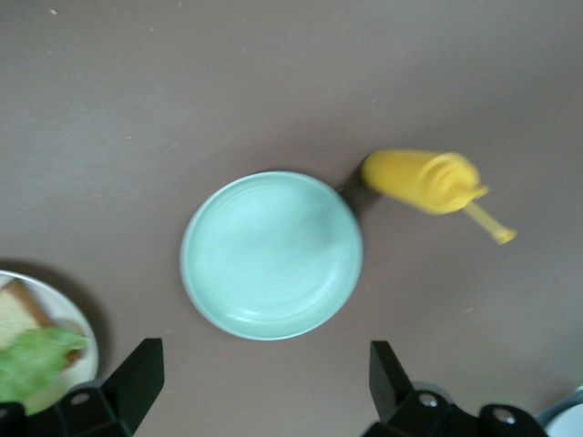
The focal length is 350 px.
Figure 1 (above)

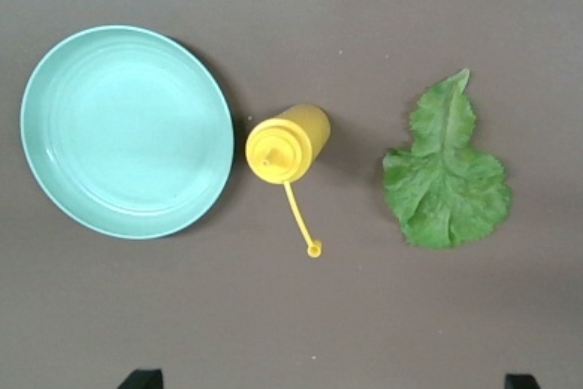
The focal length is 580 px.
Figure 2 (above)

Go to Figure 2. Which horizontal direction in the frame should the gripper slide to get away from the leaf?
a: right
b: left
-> b
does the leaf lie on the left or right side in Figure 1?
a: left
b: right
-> a
